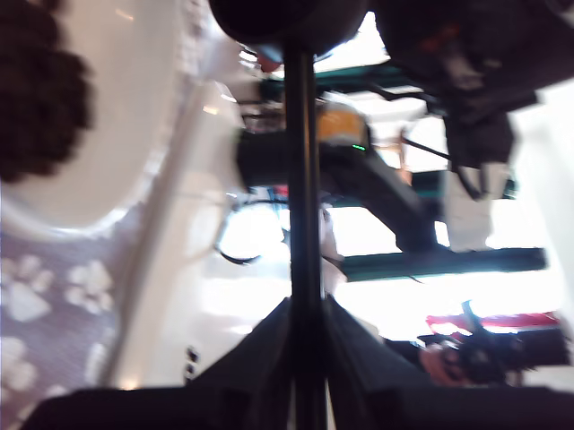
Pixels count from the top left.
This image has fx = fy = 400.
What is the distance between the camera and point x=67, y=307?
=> 7.6 in.
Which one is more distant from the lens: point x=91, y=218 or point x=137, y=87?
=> Point x=137, y=87.
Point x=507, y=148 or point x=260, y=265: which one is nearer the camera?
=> Point x=507, y=148.
